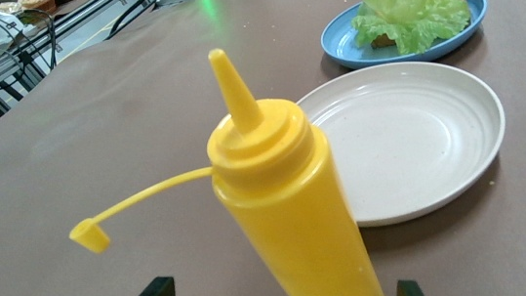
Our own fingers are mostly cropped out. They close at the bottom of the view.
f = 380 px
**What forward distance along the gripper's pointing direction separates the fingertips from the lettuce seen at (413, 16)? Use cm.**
~29.3 cm

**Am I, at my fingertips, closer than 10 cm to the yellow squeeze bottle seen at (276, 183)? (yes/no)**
yes

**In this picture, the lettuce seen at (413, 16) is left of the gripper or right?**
right

